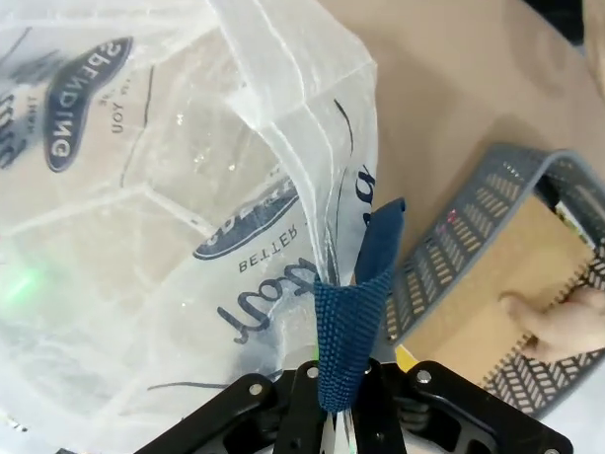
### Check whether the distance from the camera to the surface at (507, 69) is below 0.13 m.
no

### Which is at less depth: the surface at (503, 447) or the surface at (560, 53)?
The surface at (503, 447), it seems.

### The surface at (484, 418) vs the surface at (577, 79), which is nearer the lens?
the surface at (484, 418)

